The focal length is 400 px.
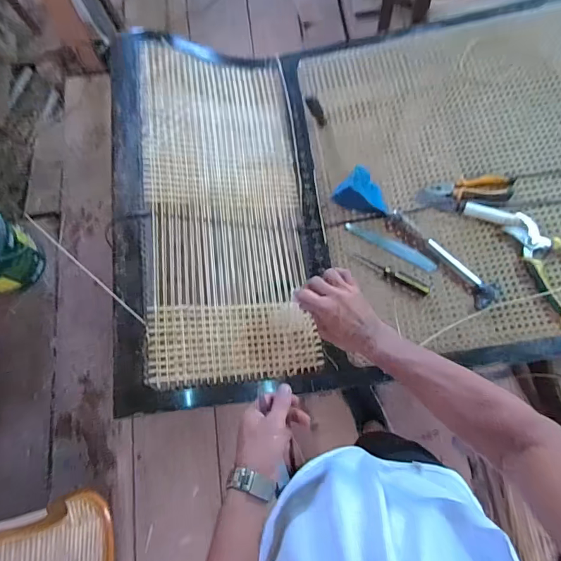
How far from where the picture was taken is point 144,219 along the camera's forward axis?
70.1cm

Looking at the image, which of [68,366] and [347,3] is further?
[347,3]

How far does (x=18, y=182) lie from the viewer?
180.4 cm

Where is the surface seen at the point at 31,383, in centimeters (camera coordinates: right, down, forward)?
(-95.7, 39.4, 153.7)

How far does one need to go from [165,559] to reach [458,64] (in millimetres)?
1632

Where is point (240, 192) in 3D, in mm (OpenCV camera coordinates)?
(-78, -173, 781)

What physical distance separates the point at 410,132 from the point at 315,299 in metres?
0.463

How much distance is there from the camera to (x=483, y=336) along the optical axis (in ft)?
2.251

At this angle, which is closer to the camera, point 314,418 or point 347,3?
point 314,418

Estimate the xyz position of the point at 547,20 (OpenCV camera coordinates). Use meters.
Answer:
(0.546, -0.532, 0.817)

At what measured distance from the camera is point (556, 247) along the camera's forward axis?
69.3cm

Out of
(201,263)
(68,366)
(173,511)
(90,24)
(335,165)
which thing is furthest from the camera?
(90,24)

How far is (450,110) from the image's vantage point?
815 mm

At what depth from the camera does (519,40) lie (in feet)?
2.702

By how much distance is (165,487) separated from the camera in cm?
137.6

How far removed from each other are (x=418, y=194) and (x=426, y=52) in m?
0.336

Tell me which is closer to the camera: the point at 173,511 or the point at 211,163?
the point at 211,163

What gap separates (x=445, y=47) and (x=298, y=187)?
1.448 feet

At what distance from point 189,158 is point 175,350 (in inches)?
14.32

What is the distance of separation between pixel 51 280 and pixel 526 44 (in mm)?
1712

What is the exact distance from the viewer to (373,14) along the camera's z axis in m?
1.810

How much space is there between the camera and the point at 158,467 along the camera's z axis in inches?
54.88

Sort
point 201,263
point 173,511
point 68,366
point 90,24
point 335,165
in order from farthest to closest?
point 90,24, point 68,366, point 173,511, point 335,165, point 201,263
